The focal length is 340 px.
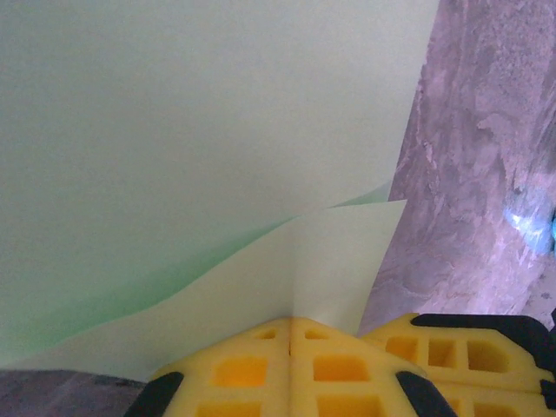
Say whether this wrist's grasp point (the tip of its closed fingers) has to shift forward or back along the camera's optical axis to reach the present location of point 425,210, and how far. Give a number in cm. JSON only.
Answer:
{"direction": "forward", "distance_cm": 3.3}

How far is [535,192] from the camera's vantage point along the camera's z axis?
0.245 meters

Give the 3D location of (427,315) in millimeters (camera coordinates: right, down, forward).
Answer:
(51, 37, 119)

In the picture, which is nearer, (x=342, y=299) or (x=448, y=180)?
(x=342, y=299)

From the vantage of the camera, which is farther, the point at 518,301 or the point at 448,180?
the point at 518,301

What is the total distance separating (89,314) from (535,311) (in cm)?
70.8

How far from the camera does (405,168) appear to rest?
103 mm

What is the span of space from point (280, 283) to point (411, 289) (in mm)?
91

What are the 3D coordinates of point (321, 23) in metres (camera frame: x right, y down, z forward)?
(0.007, -0.034, 0.062)

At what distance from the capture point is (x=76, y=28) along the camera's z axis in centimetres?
3.9

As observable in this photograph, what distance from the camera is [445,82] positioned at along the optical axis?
0.099 metres

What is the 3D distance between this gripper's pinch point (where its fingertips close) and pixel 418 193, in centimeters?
6.5

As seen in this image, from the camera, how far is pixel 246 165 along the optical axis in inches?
2.48

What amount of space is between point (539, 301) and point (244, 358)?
670mm

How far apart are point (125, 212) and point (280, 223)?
0.034 metres

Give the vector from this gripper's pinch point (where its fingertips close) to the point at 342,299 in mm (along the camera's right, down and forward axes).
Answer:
(18, -7, 14)

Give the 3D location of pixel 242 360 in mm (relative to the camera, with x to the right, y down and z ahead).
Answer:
(-8, 31, 70)

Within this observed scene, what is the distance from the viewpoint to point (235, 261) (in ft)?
0.229

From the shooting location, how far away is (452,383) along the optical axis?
94 millimetres

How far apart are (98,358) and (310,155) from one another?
55 millimetres

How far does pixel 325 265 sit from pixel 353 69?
0.049 meters

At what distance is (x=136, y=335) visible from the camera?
0.060 metres

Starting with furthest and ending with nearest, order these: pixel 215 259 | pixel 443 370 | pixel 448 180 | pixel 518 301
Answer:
pixel 518 301
pixel 448 180
pixel 443 370
pixel 215 259

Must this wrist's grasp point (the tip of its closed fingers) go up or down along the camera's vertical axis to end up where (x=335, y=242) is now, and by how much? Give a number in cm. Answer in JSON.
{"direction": "up", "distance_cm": 2.6}

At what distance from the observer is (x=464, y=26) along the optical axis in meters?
0.094

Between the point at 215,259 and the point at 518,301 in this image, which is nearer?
the point at 215,259

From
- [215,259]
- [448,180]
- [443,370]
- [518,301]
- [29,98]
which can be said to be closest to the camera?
[29,98]
